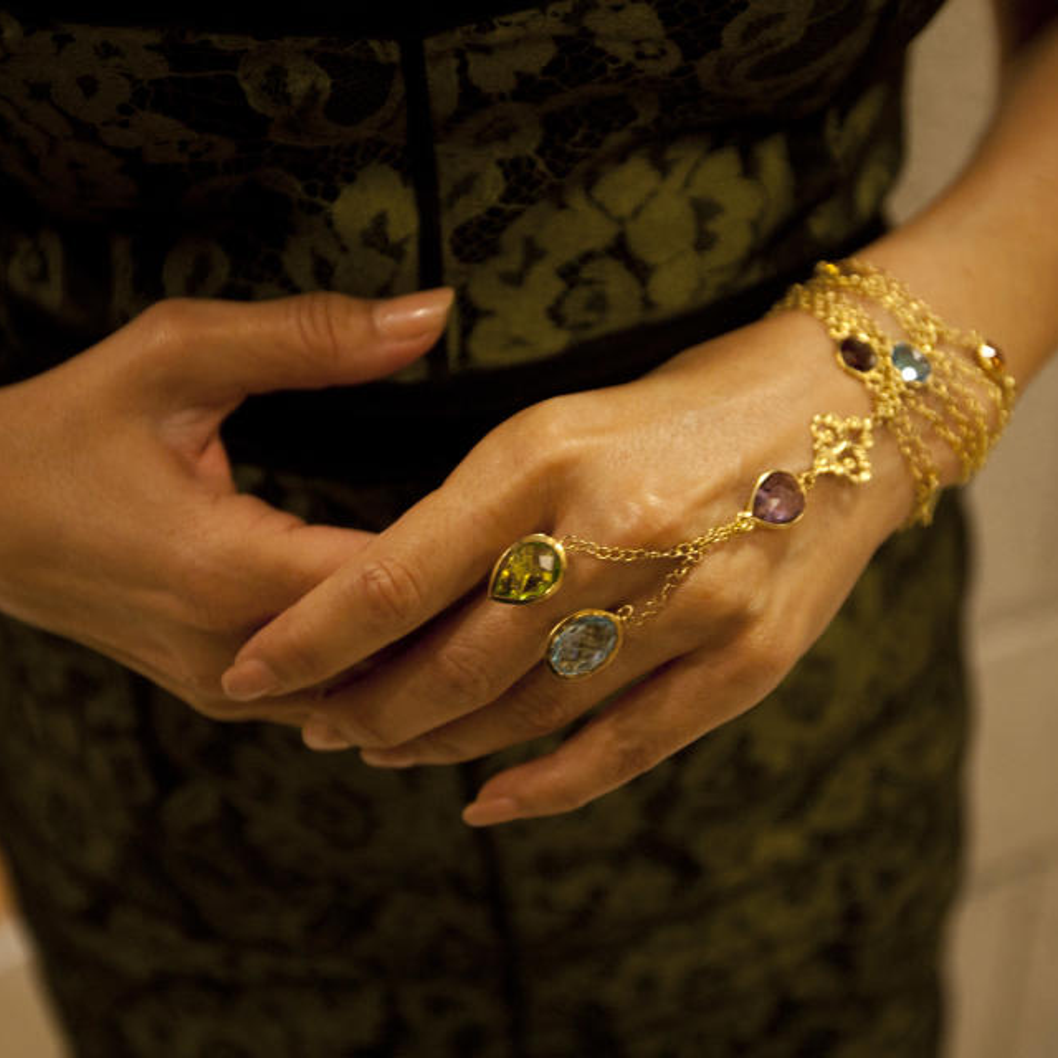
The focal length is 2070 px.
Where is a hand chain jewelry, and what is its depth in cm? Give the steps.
Location: (830, 450)
Edge pixels: (548, 643), (974, 336)
Span in the image = √((974 − 548)² + (643 − 336)²) = 525 px
Actual span ≈ 12.5 cm
Depth = focal length × actual span ÷ span in the image = 2070 × 12.5 ÷ 525 = 49.3 cm
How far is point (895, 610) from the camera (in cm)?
59.1
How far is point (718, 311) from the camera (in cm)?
52.2
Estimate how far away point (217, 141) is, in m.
0.471
